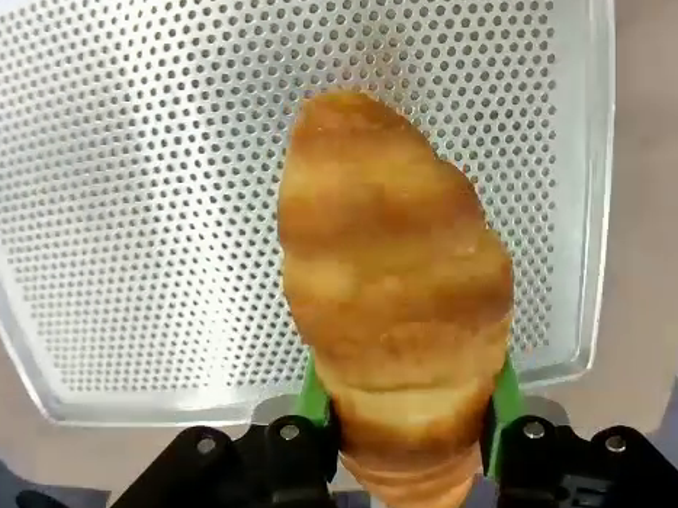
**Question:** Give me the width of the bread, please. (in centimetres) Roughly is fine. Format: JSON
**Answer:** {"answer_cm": 5}

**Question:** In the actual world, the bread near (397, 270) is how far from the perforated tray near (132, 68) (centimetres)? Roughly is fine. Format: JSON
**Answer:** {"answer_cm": 21}

